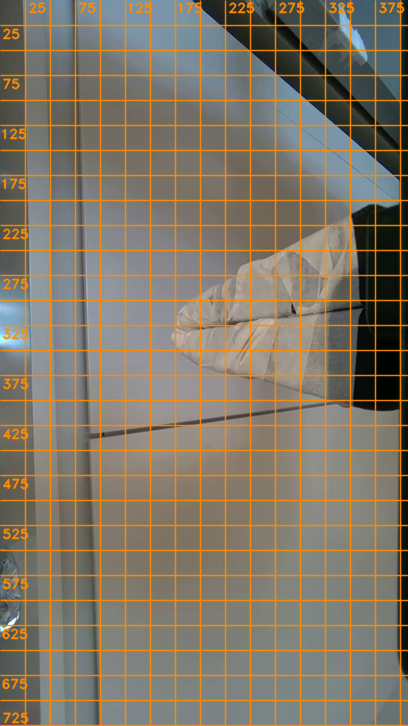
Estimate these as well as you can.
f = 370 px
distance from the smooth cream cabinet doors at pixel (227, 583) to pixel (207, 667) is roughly 7.4 cm
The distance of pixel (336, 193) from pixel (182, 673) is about 74.8 cm.
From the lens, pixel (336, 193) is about 69.5 cm away.
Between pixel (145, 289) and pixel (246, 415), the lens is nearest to pixel (145, 289).
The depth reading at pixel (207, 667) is 36.4 cm.
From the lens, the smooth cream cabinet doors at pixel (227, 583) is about 39.4 cm away.
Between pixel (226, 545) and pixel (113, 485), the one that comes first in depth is pixel (113, 485).
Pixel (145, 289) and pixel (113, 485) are 18.6 cm apart.
